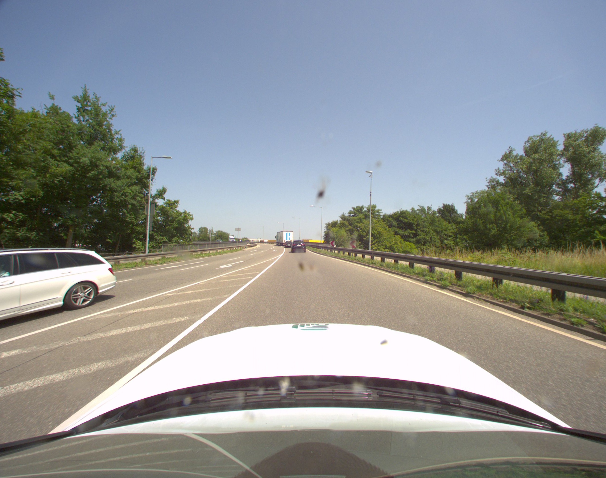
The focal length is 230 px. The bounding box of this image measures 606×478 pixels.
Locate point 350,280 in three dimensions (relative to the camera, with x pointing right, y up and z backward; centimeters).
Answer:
(161, -156, -846)

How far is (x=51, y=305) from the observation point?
15.8ft

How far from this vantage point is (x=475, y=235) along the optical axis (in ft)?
129

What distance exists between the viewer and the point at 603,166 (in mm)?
35410

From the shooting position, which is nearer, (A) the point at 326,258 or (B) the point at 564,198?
(A) the point at 326,258

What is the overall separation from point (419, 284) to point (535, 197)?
5132 cm

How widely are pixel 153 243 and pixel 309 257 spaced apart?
16.6m

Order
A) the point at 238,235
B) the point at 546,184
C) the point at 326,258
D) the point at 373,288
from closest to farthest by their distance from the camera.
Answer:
the point at 373,288
the point at 326,258
the point at 238,235
the point at 546,184

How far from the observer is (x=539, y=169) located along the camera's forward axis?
151ft

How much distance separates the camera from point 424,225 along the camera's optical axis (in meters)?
40.7

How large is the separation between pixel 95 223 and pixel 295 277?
18.1 metres

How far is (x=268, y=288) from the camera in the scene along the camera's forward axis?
7224 mm

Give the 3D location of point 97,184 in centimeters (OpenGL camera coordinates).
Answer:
(-1325, 335, -1433)

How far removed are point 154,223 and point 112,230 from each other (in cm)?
359

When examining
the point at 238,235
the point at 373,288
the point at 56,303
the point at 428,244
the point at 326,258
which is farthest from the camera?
the point at 428,244

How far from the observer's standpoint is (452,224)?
5048 cm

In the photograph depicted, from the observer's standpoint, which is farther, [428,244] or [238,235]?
[428,244]

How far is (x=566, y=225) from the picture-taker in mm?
37265

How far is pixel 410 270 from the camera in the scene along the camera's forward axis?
356 inches

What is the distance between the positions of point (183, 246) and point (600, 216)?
51.9 metres

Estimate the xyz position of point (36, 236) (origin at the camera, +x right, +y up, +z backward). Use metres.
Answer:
(-16.67, 0.07, -13.95)

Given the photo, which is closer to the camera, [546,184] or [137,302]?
[137,302]

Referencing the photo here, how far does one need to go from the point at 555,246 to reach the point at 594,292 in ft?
155
